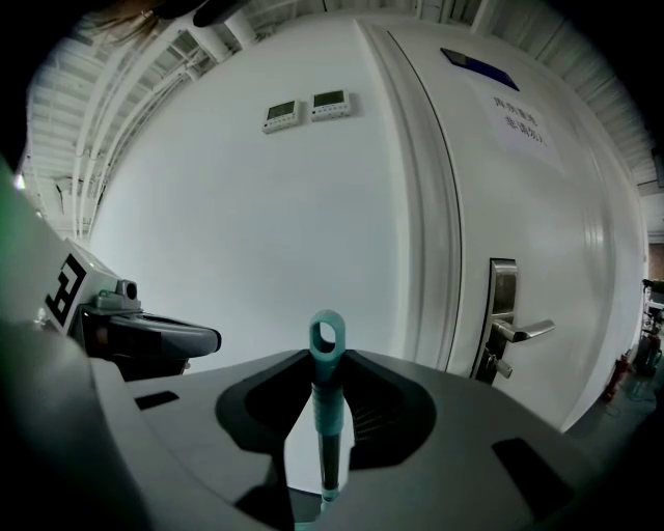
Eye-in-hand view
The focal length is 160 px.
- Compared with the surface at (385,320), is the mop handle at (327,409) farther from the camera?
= No
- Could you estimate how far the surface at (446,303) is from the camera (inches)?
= 9.1
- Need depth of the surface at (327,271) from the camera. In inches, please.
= 11.0
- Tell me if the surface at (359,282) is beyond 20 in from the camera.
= No
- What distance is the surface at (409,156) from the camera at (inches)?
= 8.4
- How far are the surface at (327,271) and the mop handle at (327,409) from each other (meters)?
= 0.208
